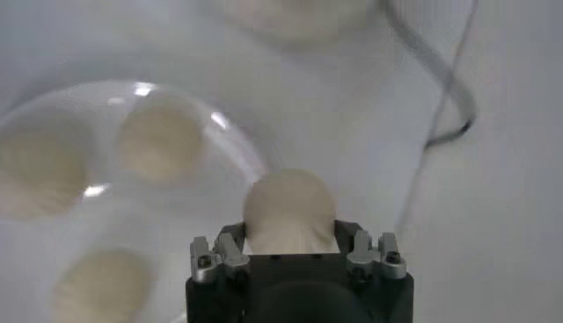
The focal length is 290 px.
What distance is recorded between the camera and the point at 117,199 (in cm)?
31.7

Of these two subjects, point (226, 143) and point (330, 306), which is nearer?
point (330, 306)

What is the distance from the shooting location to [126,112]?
0.309m

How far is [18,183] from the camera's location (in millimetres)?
284

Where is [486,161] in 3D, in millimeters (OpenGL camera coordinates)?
(342, 9, -484)

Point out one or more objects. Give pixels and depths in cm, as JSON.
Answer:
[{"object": "steamed baozi", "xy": [289, 210], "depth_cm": 23.1}]

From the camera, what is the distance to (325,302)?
0.122 meters

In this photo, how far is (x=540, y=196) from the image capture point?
52.1cm

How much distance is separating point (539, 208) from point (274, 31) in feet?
1.832

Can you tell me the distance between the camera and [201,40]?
1.157 feet

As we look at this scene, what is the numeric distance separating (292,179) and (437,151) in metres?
0.320

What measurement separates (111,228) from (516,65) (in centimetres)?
67.9

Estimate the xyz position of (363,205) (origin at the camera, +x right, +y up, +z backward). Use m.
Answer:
(0.114, -0.056, -0.413)

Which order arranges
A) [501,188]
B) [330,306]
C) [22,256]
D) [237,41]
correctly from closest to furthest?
1. [330,306]
2. [22,256]
3. [237,41]
4. [501,188]

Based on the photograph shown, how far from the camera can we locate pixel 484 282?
0.479 metres

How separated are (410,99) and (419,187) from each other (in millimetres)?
135

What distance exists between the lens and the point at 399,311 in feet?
0.418

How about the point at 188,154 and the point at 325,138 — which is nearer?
the point at 188,154
